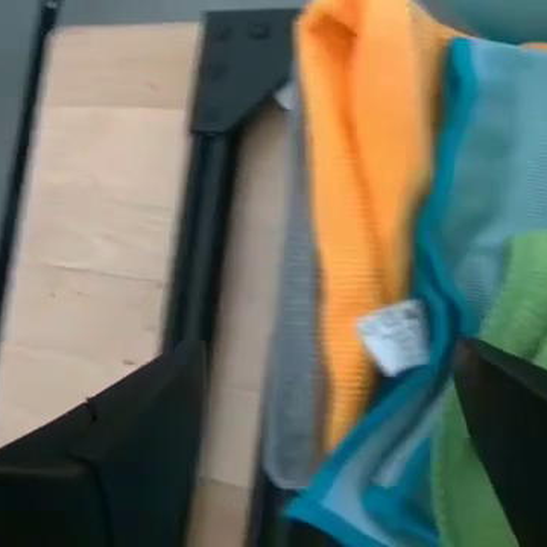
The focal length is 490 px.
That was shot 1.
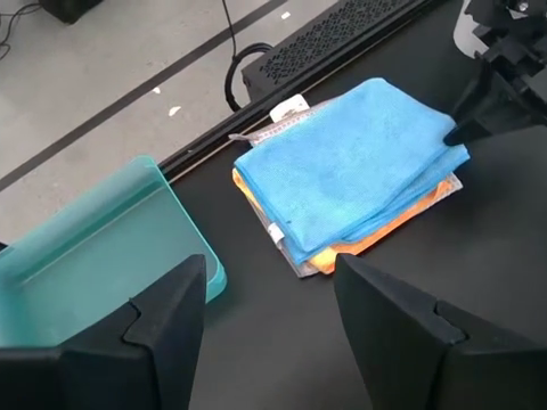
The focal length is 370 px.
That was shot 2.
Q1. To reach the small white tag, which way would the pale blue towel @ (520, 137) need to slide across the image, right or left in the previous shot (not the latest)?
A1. left

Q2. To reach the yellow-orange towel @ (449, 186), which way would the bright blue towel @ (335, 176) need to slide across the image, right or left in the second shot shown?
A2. right

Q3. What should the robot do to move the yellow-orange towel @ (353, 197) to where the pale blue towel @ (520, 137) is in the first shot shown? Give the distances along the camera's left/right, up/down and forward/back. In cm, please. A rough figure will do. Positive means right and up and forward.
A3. 6, 2, 2

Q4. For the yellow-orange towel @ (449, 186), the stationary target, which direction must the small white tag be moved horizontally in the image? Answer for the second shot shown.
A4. right

